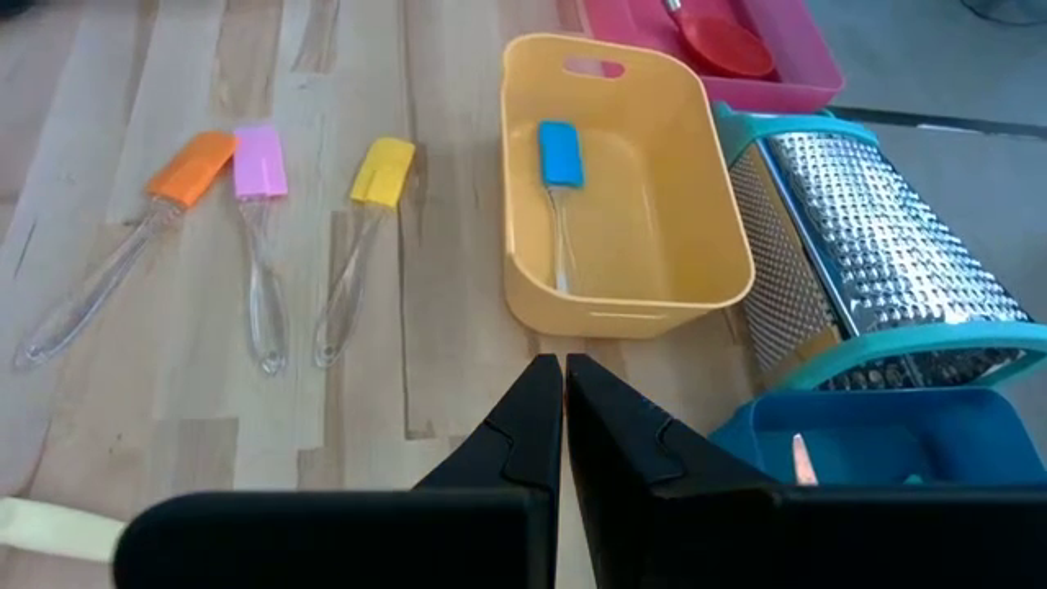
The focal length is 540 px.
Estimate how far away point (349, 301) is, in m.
0.331
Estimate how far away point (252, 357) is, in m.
0.304
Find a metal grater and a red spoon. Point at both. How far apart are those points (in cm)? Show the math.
Metal grater: at (867, 269), depth ≈ 29.4 cm
Red spoon: at (728, 49), depth ≈ 50.4 cm
Difference across the image ≈ 21.7 cm
Depth difference = 50.4 - 29.4 = 21.0 cm
Distance = √(difference across the image² + depth difference²) = √(21.7² + 21.0²) = 30.2 cm
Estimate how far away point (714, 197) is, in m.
0.352
